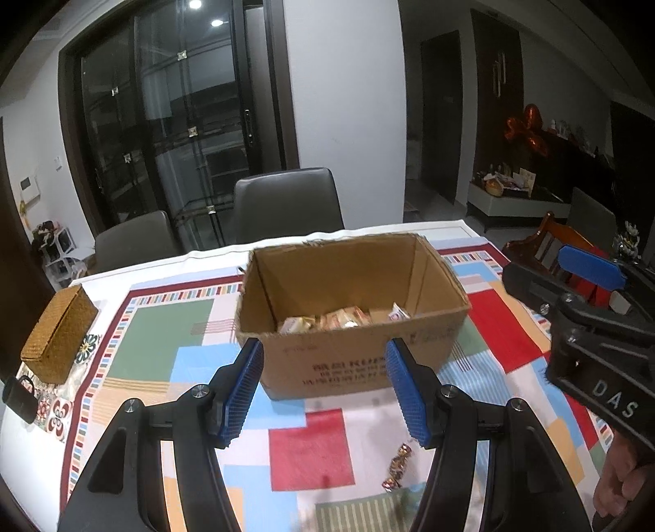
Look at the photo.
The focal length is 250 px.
**Tell me how far it is between the spot at pixel (x=460, y=102) and the open cardboard box seen at (x=352, y=311). Answer in centimeters. A rough figure will do.**
approximately 273 cm

**Would you say the open cardboard box seen at (x=352, y=311) sits under 52 cm away from the camera? Write 1 for yes and 0 for no.**
1

**Compared with the brown wrapped candy seen at (x=399, y=467), is the spot at pixel (x=327, y=134) closer to the camera? Write 1 for yes and 0 for no.**
0

**Would the spot at pixel (x=457, y=172) be more than 400 cm from the camera in this shot? Write 1 for yes and 0 for no.**
0

**Depth of the spot at pixel (x=493, y=318) from the viewer in centimeters? A rough figure will do.**
approximately 37 cm

**how far apart the spot at pixel (x=446, y=77) and the brown wrapped candy seen at (x=399, y=467)
Answer in centimeters. A rough figure will do.**
approximately 324 cm

**Say which is nearer to the lens: the spot at pixel (x=460, y=102) or the spot at pixel (x=211, y=206).**
the spot at pixel (x=211, y=206)

**Work out how far the spot at pixel (x=220, y=296) is from the camera's viewpoint. Answer in centimeters. A rough figure will do.**
approximately 49 cm

